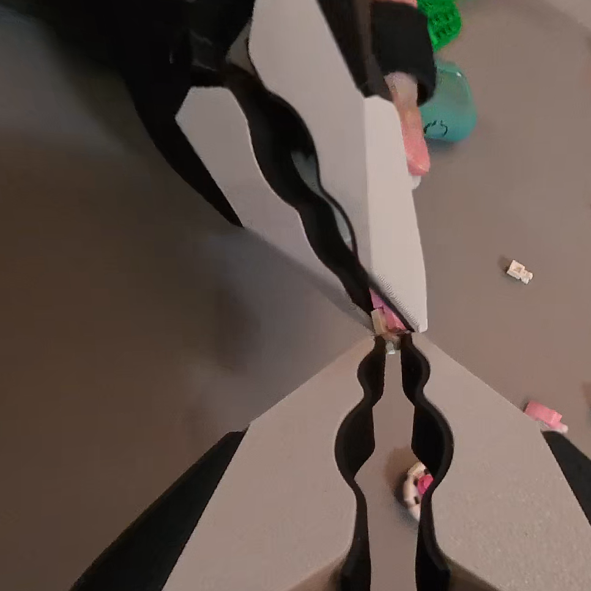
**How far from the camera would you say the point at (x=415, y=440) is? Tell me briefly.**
Roughly 105 millimetres from the viewpoint.

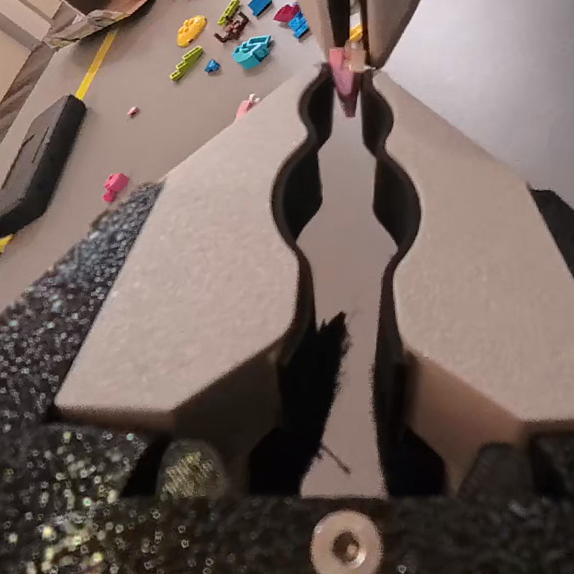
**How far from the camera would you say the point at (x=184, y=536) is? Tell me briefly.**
Roughly 59 millimetres from the viewpoint.

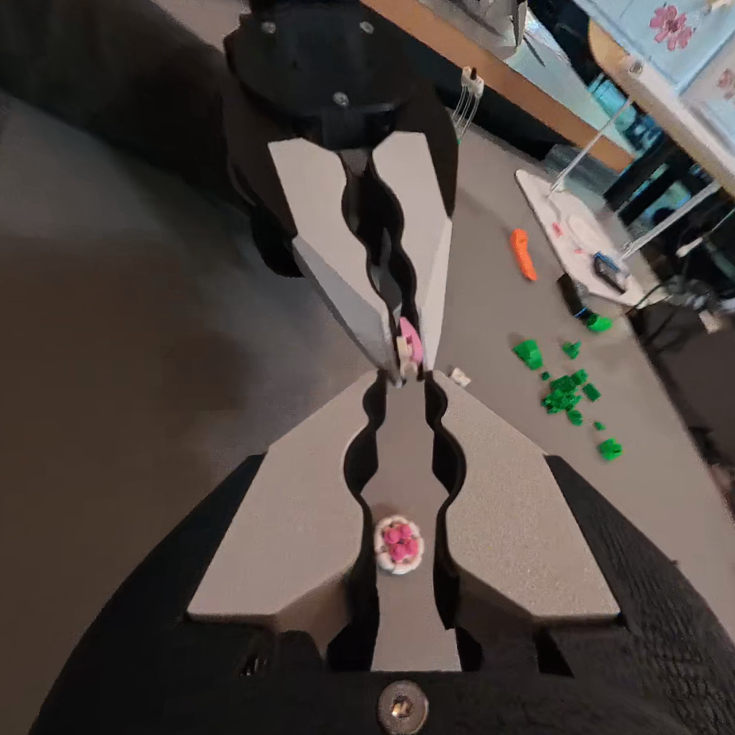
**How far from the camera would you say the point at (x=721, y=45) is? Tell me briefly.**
Roughly 432 millimetres from the viewpoint.

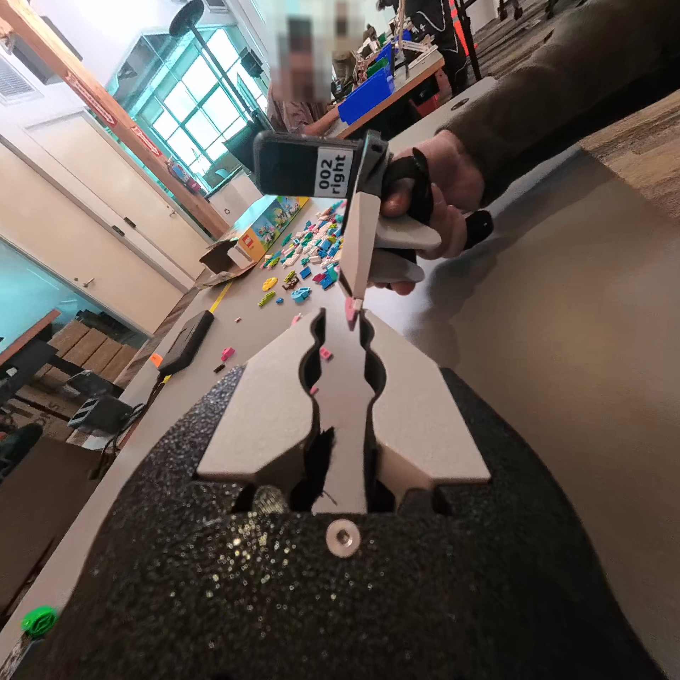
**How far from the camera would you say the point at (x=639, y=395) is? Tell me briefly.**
Roughly 126 millimetres from the viewpoint.

